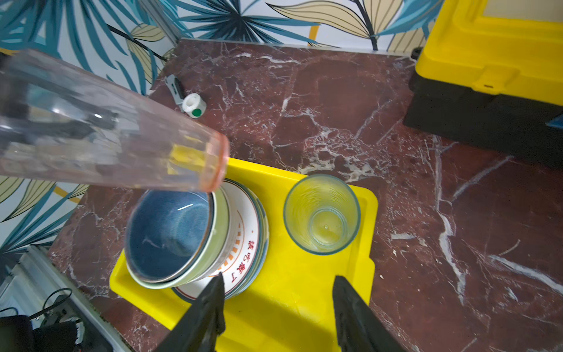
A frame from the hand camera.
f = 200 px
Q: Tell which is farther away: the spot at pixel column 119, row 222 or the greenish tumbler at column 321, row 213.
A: My answer is the spot at pixel column 119, row 222.
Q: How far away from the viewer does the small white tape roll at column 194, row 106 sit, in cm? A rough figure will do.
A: Roughly 51 cm.
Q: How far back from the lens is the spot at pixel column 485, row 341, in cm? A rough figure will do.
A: Depth: 25 cm.
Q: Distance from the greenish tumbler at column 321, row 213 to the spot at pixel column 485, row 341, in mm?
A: It's about 249 mm.
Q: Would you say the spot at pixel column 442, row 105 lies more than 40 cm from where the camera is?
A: no
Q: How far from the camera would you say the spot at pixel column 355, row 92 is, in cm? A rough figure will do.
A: Depth: 42 cm.
